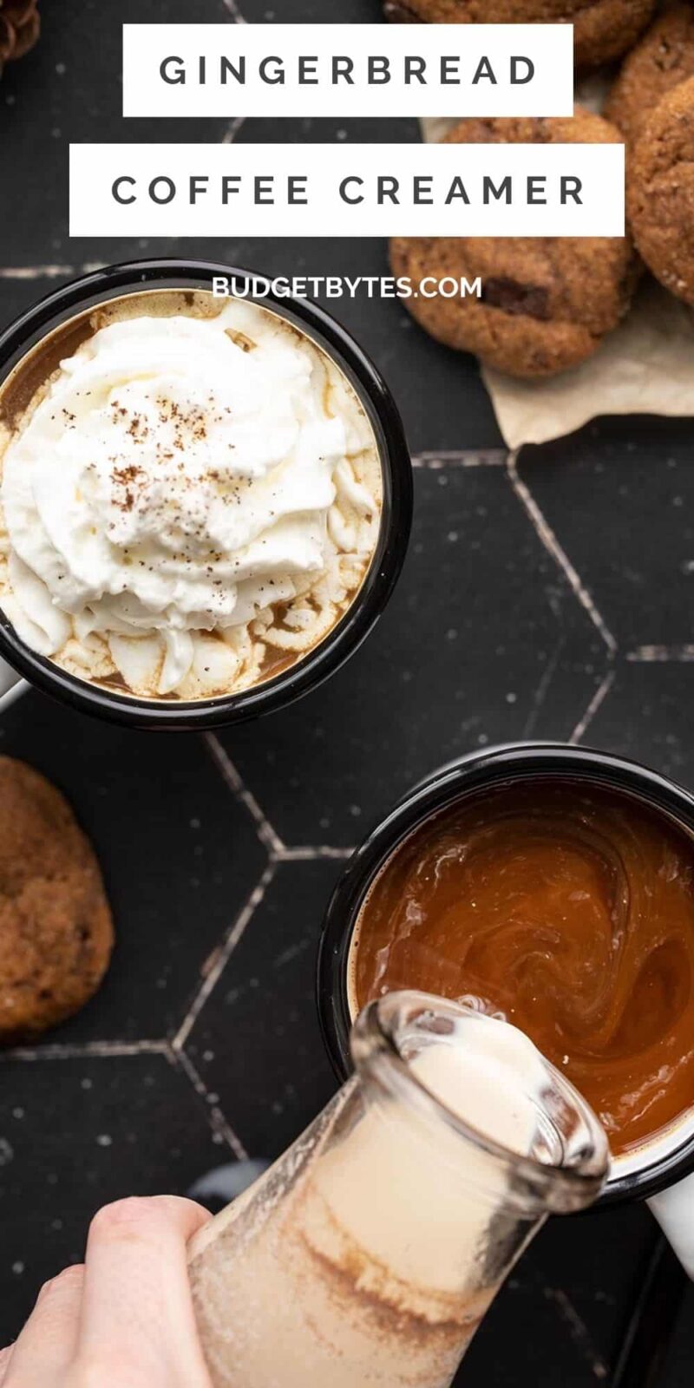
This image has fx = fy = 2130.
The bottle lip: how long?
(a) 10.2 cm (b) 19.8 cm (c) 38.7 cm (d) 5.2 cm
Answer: d
